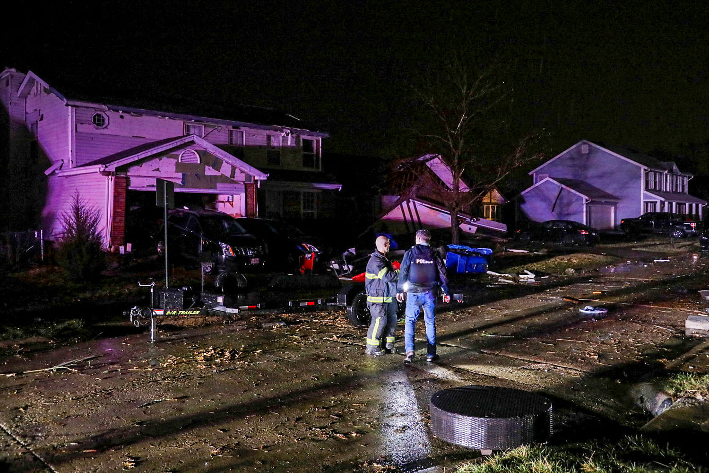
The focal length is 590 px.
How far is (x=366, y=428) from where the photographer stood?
555cm

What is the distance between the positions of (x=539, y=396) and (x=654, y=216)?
123ft

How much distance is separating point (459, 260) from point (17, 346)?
1188cm

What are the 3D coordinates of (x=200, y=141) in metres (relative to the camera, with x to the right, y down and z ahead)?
(-5.49, -3.40, 21.19)

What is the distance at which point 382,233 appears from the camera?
28469mm

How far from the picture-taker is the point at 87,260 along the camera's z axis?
46.3 feet

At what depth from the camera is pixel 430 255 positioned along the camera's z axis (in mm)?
8000

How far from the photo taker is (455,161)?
993 inches

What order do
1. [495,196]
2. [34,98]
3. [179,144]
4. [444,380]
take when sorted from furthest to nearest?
1. [495,196]
2. [34,98]
3. [179,144]
4. [444,380]

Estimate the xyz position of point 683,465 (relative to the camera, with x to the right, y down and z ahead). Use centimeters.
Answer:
(223, 155, 402)

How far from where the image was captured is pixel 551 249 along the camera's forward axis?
27.2m

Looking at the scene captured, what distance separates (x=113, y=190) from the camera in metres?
19.5

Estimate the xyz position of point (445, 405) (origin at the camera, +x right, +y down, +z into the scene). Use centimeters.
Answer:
(79, 148, 521)

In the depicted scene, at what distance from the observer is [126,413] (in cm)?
594

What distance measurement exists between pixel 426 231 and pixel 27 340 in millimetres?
6376

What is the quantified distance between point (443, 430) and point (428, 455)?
0.82 feet

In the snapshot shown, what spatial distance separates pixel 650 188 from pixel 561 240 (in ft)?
64.2

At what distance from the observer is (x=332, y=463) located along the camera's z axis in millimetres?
4770

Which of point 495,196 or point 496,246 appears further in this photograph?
point 495,196

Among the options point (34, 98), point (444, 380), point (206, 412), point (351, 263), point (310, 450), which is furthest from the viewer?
point (34, 98)

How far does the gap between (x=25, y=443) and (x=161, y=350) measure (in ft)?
11.6

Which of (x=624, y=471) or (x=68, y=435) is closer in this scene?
(x=624, y=471)

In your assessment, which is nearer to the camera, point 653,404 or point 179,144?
point 653,404
